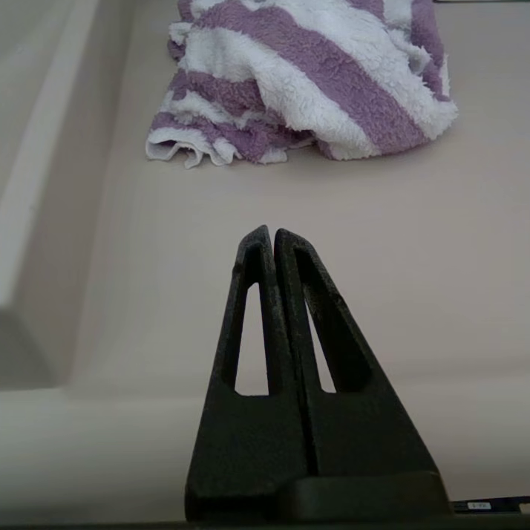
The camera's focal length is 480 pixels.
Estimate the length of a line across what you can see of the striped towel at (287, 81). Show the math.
Actual size ≈ 16.9 cm
Edge pixels: (171, 81), (447, 81)
Apparent size = 447 − 171 = 276 px
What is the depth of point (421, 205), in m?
0.26
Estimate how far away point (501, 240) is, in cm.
24.8
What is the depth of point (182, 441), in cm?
17.9
